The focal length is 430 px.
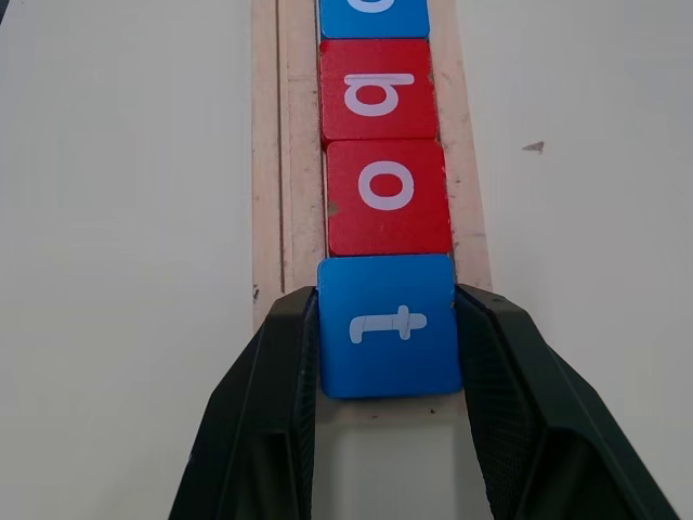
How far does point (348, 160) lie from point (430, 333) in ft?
0.159

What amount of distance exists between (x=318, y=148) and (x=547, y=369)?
8.7cm

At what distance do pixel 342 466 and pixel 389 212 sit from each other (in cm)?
6.8

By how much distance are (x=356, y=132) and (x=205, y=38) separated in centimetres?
7.3

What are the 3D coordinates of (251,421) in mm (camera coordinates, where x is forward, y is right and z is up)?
(61, -13, -23)

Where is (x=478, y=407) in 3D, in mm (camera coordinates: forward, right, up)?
(81, 26, -28)

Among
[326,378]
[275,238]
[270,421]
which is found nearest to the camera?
[270,421]

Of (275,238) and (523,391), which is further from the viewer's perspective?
(275,238)

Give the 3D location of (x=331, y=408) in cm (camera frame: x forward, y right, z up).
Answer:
(11.3, -0.2, -4.0)

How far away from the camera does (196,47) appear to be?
5.69 inches

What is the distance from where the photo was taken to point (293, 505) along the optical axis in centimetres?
6.7

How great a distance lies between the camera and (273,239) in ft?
0.404

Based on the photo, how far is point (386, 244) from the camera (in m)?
0.099

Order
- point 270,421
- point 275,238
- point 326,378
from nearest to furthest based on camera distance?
point 270,421 → point 326,378 → point 275,238

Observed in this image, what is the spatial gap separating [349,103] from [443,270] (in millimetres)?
53

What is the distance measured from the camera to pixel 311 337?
8.3 cm

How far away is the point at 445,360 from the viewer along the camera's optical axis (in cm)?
9.1

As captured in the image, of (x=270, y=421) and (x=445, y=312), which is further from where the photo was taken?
(x=445, y=312)

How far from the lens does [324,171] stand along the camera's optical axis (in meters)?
0.123

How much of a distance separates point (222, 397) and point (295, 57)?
10.8 centimetres

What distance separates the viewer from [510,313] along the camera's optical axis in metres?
0.076

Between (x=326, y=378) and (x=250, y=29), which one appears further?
(x=250, y=29)

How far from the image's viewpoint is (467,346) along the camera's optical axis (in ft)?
0.283
